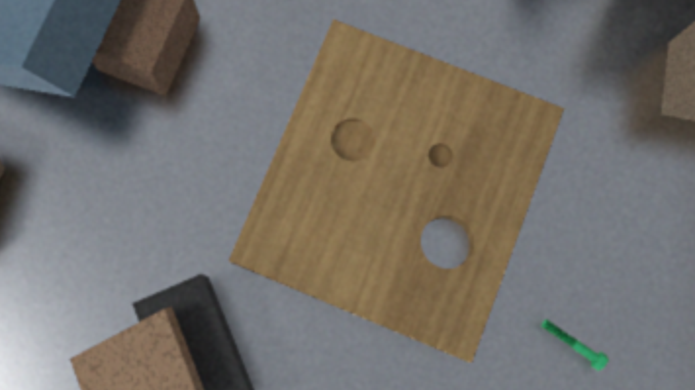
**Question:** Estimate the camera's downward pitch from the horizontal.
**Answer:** 80°

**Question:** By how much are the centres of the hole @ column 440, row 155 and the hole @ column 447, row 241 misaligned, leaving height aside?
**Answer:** 2.1 in

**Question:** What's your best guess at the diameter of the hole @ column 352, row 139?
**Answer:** 1.1 in

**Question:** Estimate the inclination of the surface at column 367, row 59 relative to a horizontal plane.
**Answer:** 0°

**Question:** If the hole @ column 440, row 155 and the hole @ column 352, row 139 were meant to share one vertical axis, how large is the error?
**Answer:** 2.1 in

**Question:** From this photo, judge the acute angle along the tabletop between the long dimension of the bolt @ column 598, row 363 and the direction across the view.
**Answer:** 35°

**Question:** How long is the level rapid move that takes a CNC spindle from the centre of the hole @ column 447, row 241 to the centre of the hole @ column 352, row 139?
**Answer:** 3.3 in

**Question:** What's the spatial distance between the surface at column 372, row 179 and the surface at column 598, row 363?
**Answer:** 6.7 in

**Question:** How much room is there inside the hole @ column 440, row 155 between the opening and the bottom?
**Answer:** 0.3 in

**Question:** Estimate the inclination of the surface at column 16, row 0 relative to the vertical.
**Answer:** 51°

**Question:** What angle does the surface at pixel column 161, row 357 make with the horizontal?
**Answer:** 34°

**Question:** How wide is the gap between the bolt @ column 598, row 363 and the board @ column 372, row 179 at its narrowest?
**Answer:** 1.3 in

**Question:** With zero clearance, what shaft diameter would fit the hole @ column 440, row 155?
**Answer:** 0.6 in

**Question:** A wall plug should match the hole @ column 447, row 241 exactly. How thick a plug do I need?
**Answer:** 1.2 in

